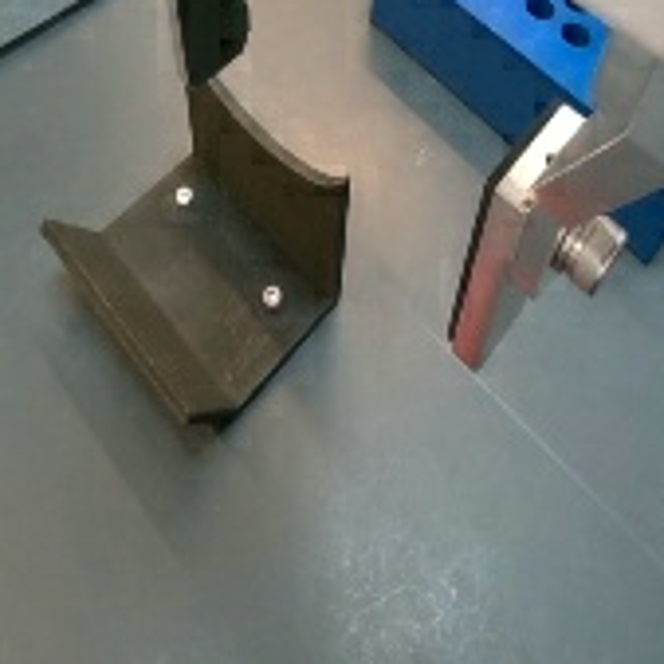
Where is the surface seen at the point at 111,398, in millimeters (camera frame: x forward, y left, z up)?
(312, 113, -26)

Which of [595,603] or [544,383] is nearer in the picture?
[595,603]

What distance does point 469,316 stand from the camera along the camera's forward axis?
0.13 meters

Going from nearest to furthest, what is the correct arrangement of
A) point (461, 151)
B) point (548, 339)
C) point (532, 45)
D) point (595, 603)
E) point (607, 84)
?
point (607, 84)
point (595, 603)
point (548, 339)
point (532, 45)
point (461, 151)

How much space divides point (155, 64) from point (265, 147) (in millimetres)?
153

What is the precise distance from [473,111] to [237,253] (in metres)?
0.18

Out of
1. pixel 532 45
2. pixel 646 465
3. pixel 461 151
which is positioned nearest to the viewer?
pixel 646 465

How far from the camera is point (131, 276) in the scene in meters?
0.33

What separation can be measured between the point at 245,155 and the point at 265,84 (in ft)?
0.33

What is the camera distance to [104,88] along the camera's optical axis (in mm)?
405

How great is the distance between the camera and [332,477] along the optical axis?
30.3cm

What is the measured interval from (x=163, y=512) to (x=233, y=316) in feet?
0.28

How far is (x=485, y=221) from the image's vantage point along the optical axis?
116 millimetres

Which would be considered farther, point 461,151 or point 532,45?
point 461,151

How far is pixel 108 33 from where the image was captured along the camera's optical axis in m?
0.43

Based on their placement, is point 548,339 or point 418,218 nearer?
point 548,339

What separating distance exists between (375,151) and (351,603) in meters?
0.21

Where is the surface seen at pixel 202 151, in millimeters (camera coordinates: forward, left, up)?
(363, 78, 82)

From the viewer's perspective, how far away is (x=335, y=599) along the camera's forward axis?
0.28m

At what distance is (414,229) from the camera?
1.212ft

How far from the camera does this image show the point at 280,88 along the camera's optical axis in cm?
41.5

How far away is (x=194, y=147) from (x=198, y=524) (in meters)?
0.17

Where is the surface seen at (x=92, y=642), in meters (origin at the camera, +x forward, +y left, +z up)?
(0.265, 0.104, -0.101)
